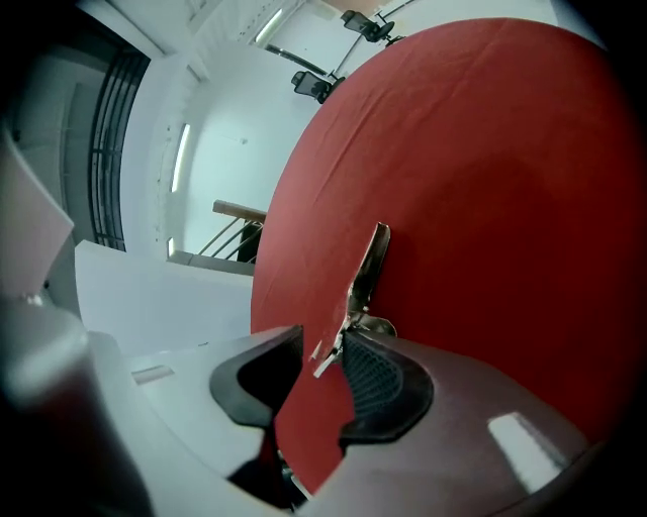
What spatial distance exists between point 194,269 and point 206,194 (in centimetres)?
273.4

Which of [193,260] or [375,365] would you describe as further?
[193,260]

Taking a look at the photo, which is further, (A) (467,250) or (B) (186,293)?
(B) (186,293)

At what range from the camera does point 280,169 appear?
287.5cm

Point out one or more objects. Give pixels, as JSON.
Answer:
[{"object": "round red table", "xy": [484, 202]}]

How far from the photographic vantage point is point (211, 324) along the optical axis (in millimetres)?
818

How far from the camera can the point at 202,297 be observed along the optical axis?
0.766 meters

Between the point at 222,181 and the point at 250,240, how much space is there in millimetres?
1580

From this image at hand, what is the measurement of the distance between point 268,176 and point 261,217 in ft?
4.412

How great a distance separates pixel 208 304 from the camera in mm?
789

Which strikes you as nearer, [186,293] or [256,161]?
[186,293]

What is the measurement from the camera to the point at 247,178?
2.719 m

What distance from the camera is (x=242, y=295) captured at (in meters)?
0.872

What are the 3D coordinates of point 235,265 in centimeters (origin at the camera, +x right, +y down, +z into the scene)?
(-63.3, 6.6, 98.2)

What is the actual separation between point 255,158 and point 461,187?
3453 mm

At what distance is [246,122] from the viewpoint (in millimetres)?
2100

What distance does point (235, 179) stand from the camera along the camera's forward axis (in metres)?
2.626

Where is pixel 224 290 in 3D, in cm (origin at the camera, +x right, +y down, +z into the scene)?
(-61.2, 21.2, 82.4)
